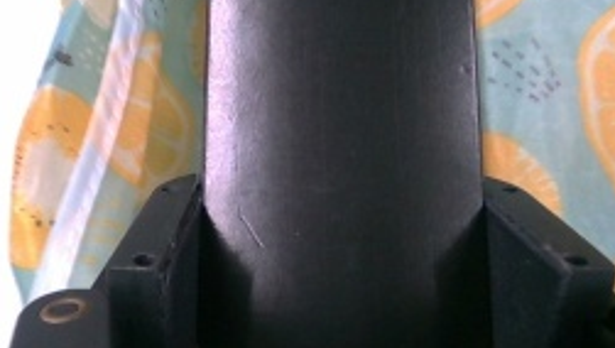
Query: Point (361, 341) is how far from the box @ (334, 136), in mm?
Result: 33
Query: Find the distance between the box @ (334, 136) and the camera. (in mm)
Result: 89
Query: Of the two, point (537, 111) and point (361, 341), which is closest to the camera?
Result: point (361, 341)
